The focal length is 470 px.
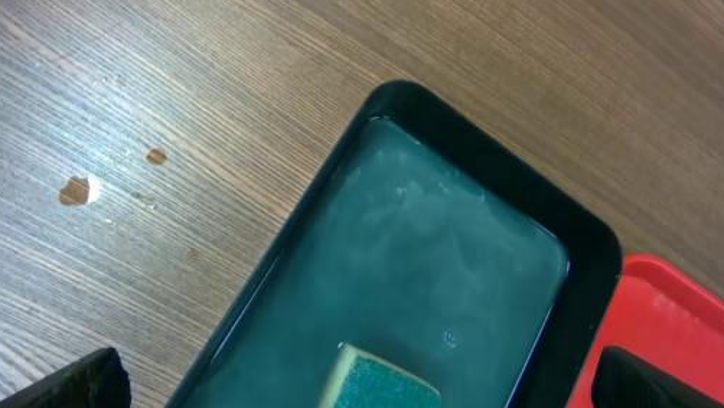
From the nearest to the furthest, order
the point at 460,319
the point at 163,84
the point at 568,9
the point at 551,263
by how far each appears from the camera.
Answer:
the point at 163,84 < the point at 460,319 < the point at 551,263 < the point at 568,9

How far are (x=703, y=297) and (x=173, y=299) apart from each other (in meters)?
0.350

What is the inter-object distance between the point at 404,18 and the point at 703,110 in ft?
0.857

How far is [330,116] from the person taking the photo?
289 mm

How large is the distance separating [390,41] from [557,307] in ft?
0.673

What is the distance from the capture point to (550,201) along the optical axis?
28.9 centimetres

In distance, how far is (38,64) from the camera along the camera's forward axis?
0.248 metres

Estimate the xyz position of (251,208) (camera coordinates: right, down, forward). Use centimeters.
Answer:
(-6.3, 0.2, 26.6)

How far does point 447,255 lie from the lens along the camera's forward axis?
292 mm

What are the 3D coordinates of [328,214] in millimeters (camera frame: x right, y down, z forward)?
(-20, 6, 275)

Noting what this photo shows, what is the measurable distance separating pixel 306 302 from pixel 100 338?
10.6cm

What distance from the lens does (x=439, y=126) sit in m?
0.279

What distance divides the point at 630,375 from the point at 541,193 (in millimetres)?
218

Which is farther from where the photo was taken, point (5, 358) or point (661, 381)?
point (5, 358)

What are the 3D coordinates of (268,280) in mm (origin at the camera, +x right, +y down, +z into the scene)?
(-52, 42, 260)

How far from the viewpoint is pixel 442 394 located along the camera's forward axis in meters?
0.276

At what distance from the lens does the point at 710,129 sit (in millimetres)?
377

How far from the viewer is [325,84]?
0.292 metres

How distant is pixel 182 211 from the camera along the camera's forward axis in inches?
10.07

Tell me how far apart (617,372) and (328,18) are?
0.270m

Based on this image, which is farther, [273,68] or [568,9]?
[568,9]

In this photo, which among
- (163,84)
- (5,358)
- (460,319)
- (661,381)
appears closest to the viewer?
(661,381)

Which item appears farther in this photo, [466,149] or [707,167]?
[707,167]
